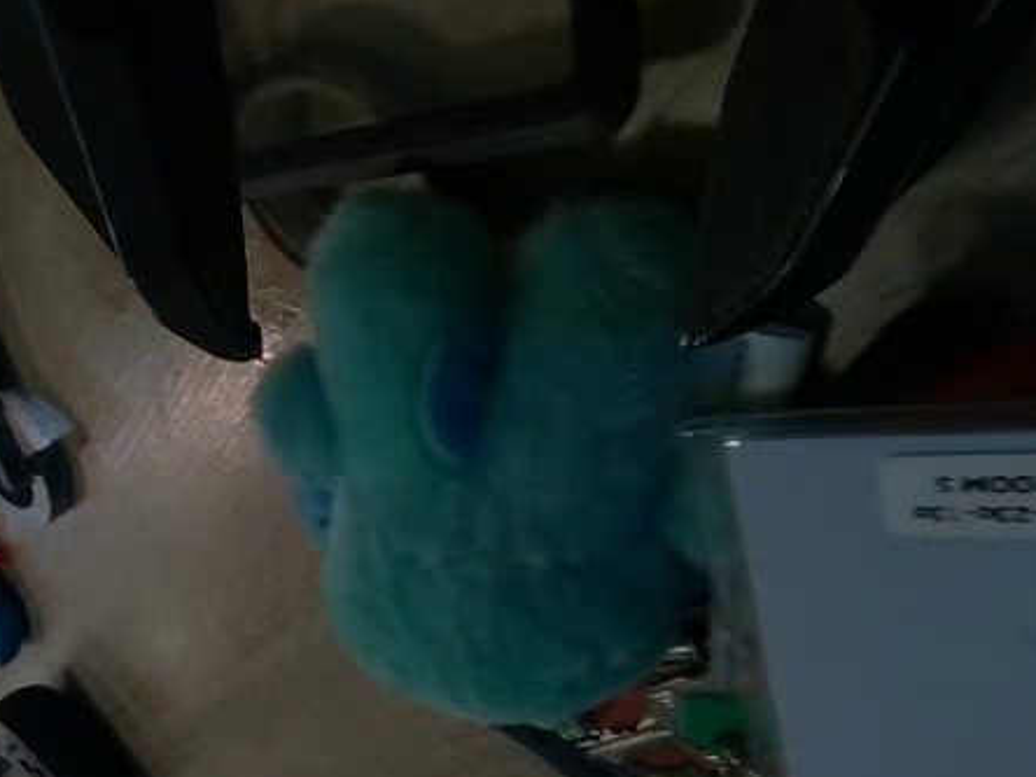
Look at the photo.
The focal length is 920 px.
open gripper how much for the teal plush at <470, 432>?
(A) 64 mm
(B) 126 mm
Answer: (A)
